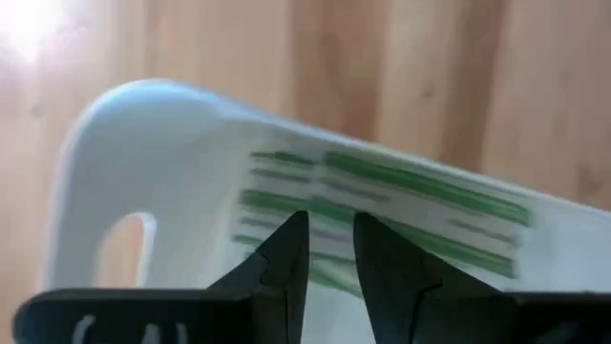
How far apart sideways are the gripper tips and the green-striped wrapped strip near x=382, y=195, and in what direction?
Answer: 1.9 cm to the right
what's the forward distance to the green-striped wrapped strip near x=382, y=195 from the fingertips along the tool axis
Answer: approx. 1.4 cm
